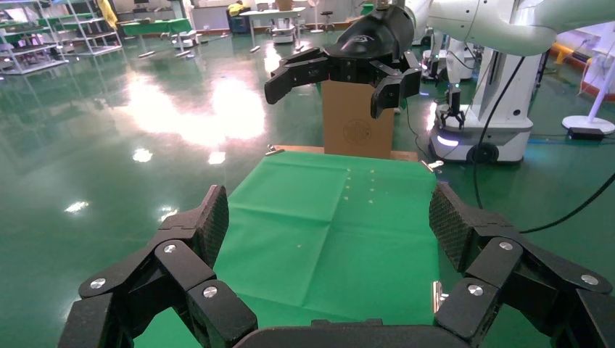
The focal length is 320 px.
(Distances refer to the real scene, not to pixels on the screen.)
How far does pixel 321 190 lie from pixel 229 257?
36.5 cm

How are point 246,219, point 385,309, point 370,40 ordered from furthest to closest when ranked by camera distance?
point 246,219
point 385,309
point 370,40

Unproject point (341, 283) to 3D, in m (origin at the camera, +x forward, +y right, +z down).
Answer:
(0.697, 0.074, 0.233)

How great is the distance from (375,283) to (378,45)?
52.1cm

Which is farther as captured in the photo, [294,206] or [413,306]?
[294,206]

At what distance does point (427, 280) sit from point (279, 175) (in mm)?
568

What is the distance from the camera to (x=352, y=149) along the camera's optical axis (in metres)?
2.225

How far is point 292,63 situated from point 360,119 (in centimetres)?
179.8

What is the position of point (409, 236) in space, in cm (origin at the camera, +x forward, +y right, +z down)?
(82.7, 26.5, 15.5)

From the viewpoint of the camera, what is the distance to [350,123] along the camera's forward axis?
2.120 meters

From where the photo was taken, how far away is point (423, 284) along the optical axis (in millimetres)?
697

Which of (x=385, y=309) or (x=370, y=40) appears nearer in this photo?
(x=370, y=40)

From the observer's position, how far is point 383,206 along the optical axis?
0.935 meters

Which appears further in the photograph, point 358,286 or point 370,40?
point 358,286

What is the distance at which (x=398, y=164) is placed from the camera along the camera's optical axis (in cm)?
114.4

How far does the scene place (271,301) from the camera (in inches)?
25.89

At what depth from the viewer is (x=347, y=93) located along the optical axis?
6.590 ft

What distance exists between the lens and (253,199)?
96.0cm

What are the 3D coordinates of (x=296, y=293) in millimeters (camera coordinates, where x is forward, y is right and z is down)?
(675, -26, 247)

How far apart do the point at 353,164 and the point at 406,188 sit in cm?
21.5

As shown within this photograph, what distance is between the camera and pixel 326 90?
201.7 centimetres

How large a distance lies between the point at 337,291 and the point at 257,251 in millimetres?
224

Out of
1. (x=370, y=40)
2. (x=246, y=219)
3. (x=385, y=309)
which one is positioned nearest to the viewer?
(x=370, y=40)
